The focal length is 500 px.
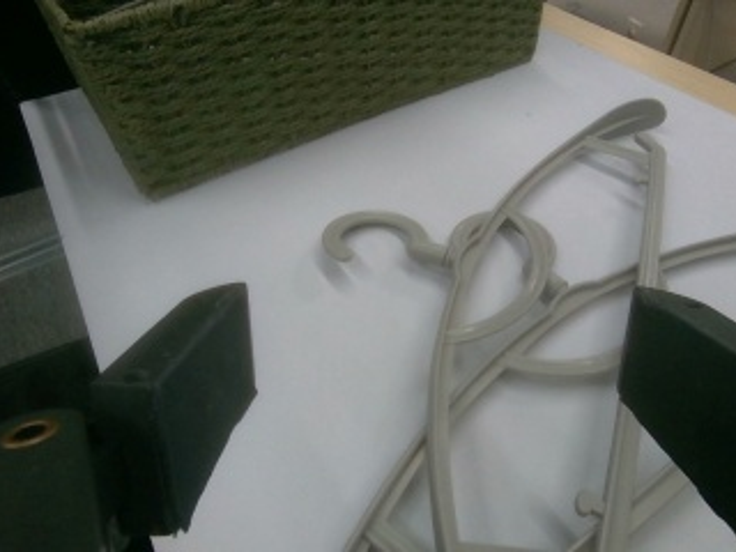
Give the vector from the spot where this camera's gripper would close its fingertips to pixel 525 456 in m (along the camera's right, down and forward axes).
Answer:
(0.058, 0.075, 0.112)

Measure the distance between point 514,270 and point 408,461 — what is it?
0.451 ft

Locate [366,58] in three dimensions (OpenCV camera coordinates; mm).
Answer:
(0, -165, 379)

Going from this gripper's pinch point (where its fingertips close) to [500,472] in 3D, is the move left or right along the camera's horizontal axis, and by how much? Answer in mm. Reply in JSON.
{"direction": "right", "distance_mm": 45}

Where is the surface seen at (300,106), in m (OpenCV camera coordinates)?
(-0.050, -0.126, 0.374)

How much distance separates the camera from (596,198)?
13.33 inches

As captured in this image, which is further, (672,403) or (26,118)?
(26,118)

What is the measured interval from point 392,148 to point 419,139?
0.03m

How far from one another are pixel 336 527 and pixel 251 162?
266mm

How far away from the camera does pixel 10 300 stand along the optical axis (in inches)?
45.38

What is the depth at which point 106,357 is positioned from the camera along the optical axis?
272 millimetres

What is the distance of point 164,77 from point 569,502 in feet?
1.05

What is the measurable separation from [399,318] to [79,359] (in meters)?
0.27

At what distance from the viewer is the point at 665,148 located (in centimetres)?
37.3

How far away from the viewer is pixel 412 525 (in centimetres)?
20.7

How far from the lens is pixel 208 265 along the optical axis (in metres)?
0.31

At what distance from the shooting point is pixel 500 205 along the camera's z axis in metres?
0.33

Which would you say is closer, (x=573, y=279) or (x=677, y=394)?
(x=677, y=394)

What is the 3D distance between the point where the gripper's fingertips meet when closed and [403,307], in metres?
0.17

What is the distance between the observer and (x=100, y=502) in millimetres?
53

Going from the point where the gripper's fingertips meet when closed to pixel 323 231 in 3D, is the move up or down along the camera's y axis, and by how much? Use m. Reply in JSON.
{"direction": "up", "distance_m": 0.036}

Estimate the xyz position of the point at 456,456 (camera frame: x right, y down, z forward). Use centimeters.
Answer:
(4.1, 8.2, 22.6)

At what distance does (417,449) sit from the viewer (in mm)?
222

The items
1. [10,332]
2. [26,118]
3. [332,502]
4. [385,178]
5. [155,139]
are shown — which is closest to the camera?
[332,502]

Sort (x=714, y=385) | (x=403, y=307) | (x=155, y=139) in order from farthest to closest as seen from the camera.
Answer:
(x=155, y=139) > (x=403, y=307) > (x=714, y=385)

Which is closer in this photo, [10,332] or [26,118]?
[26,118]

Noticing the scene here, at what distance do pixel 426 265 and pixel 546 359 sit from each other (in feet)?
0.30
